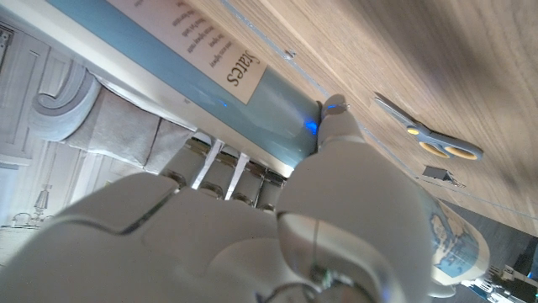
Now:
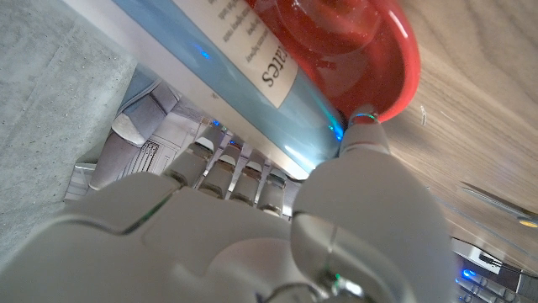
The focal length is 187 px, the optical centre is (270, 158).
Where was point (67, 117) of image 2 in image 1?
out of view
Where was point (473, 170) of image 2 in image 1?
[386, 73]
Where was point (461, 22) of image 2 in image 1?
out of view
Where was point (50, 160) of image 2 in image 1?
out of view
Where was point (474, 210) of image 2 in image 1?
[380, 128]
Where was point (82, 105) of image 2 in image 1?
out of view
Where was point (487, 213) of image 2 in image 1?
[388, 129]
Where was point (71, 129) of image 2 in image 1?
out of view
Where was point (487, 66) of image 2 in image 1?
out of view
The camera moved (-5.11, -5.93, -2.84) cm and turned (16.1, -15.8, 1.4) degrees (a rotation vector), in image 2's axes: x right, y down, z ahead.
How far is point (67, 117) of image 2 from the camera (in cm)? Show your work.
Same point in image 1: out of view, so can't triangulate
Estimated depth ~ 48.6 cm
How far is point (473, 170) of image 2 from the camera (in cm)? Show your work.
Same point in image 1: (386, 73)
Lens distortion: small, but non-square pixels can throw off triangulation
Estimated depth ~ 25.5 cm
